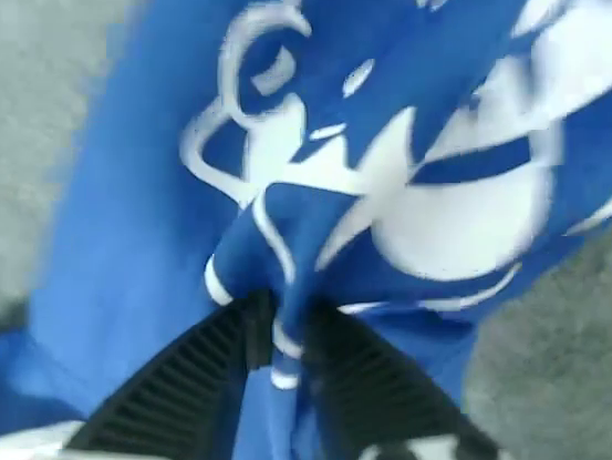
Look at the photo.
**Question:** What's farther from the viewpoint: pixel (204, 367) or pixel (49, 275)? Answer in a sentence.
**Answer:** Between pixel (204, 367) and pixel (49, 275), the object deeper in the scene is pixel (49, 275).

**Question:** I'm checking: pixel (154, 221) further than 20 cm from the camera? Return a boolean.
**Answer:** false

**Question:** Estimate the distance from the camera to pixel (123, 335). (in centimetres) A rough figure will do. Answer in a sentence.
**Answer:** From the lens, pixel (123, 335) is about 15 cm away.

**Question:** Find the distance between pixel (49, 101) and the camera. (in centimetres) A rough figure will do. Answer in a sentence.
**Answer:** Along the camera's viewing axis, pixel (49, 101) is 14 cm out.

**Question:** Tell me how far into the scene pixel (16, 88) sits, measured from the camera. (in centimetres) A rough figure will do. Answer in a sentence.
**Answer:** The distance between the lens and pixel (16, 88) is 14 cm.

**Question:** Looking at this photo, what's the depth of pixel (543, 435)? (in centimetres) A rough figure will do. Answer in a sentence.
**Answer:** The picture puts pixel (543, 435) at a depth of 17 cm.

